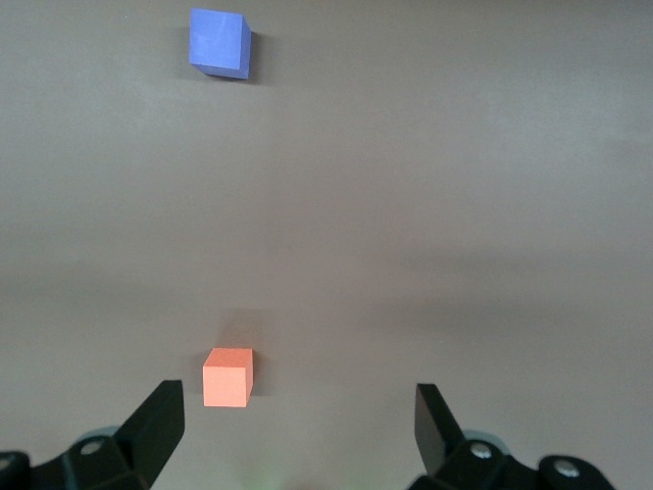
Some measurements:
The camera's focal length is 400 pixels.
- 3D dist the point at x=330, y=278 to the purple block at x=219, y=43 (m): 0.337
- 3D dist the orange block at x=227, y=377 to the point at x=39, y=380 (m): 0.310
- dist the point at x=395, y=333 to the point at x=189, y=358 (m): 0.320
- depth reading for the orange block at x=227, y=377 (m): 0.557
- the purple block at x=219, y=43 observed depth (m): 0.457
